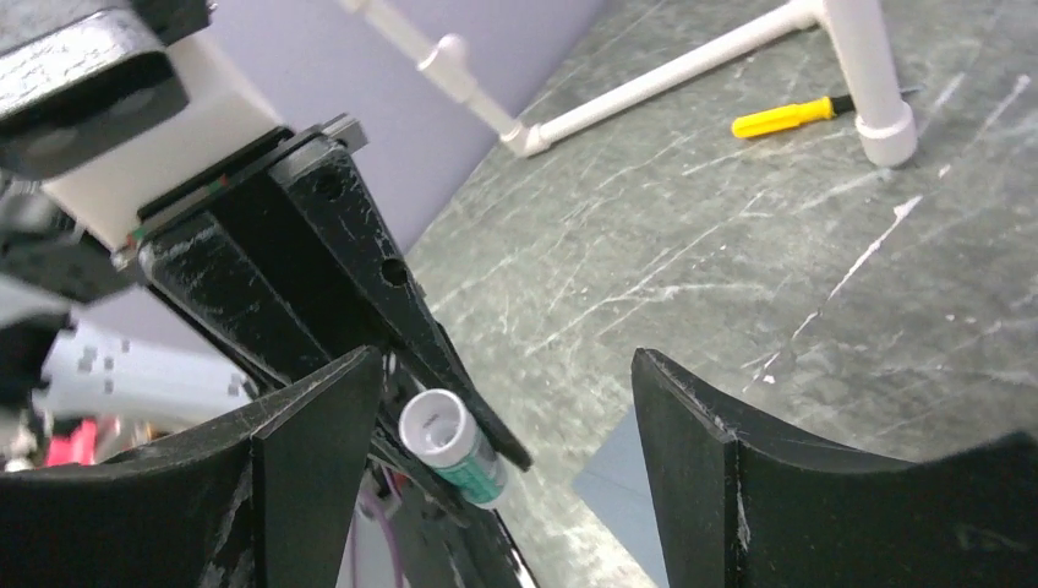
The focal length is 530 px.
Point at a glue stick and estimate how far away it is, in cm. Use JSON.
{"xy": [441, 435], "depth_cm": 15.5}
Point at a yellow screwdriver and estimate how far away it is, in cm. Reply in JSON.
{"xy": [780, 119], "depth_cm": 47.8}
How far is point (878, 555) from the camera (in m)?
0.051
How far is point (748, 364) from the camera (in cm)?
42.0
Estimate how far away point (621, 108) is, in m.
0.623
